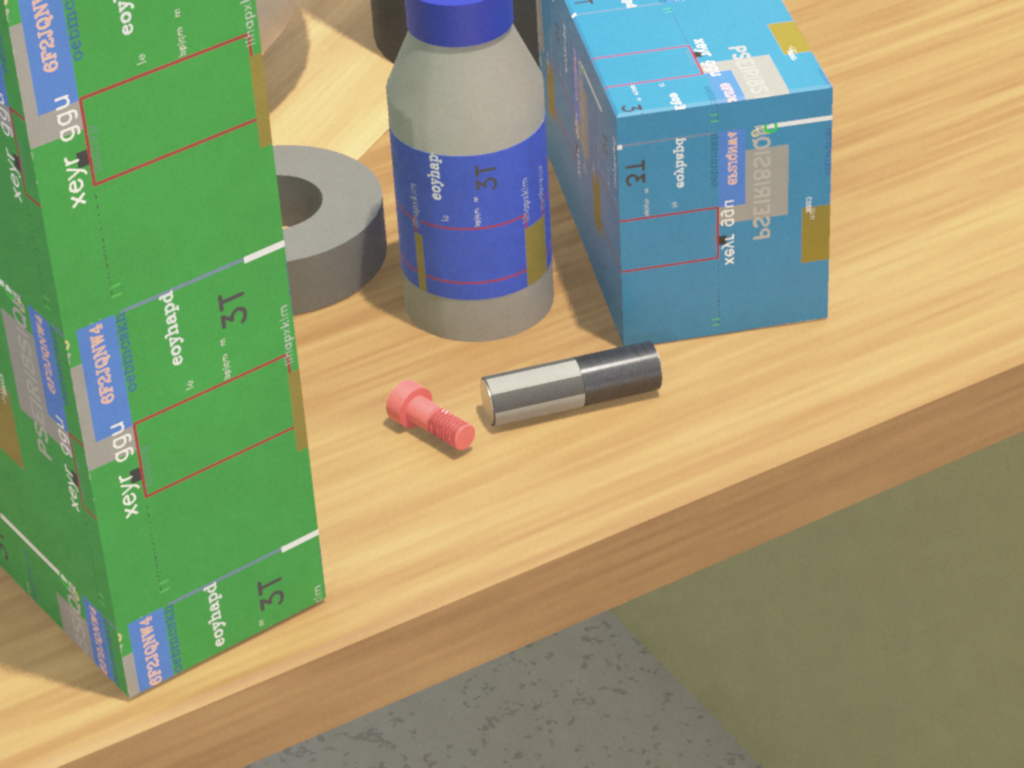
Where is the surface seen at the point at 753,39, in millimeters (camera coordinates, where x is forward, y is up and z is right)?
(770, 99, 69)

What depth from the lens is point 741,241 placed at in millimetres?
772

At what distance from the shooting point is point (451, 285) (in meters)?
0.783

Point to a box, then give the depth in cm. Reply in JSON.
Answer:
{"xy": [691, 160], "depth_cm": 75.3}

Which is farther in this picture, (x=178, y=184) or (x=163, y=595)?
(x=163, y=595)

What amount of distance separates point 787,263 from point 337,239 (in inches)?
5.31

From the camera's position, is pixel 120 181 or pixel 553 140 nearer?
pixel 120 181

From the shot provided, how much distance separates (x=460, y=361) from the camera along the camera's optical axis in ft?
2.578

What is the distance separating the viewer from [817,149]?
75.8cm

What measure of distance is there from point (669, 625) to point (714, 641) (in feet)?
0.213

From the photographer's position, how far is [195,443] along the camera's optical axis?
64.7cm

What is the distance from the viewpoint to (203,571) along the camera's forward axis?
26.31 inches

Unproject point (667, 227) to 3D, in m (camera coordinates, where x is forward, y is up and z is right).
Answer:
(0.764, 0.044, 0.044)

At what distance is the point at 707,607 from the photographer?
1.899 m

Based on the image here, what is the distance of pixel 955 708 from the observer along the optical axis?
163.9cm

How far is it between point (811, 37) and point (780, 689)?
97.0 cm

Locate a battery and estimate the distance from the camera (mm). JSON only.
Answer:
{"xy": [571, 383], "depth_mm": 755}

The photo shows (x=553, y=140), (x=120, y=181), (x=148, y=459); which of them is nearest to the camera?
(x=120, y=181)

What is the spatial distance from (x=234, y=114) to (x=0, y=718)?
170 millimetres
